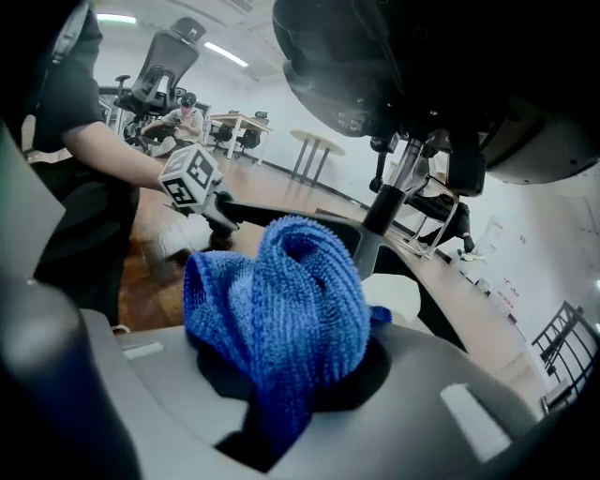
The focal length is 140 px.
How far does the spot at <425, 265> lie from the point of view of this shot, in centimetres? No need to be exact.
about 87 cm
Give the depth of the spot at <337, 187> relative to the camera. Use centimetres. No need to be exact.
about 254 cm
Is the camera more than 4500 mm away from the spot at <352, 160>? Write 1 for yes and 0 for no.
0
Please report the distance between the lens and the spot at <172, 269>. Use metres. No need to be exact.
about 0.21 m
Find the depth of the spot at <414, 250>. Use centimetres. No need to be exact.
about 104 cm
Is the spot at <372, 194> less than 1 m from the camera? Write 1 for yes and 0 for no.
0
